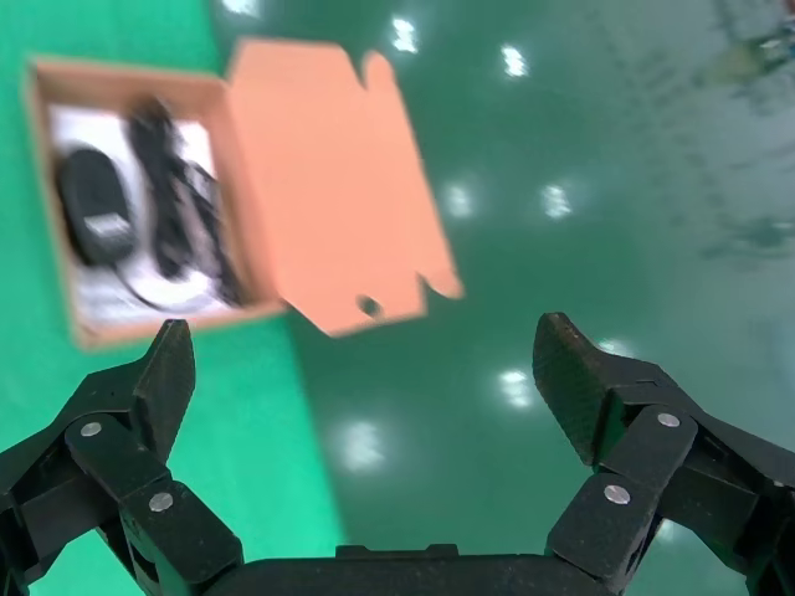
A grasp on the black mouse seen at (99,226) requires a jaw opening of about 53 mm.
Measured along its longest side, the black mouse seen at (99,226) is about 106 mm.
Of the black mouse seen at (99,226) and the lid, the camera is closer to the black mouse.
The longest measurement of the lid is around 325 mm.
